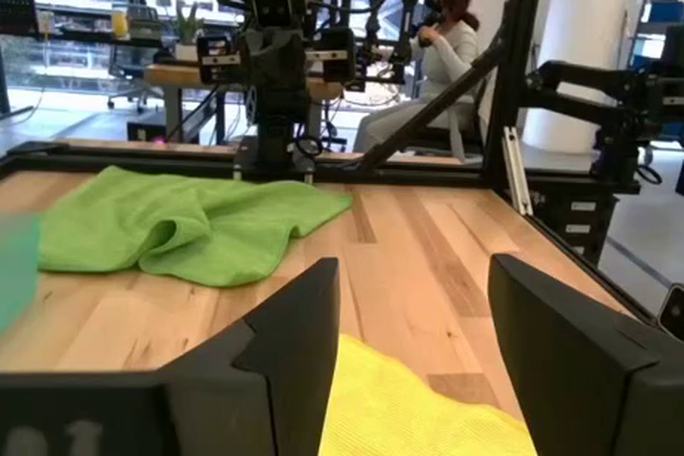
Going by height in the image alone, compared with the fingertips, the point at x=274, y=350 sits lower.
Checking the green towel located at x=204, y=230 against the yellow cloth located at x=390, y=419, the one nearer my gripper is the yellow cloth.
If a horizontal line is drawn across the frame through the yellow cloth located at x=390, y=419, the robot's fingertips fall above it.
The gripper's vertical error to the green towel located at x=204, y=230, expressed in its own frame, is 146 mm down.
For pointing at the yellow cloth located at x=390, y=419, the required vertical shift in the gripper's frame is down.
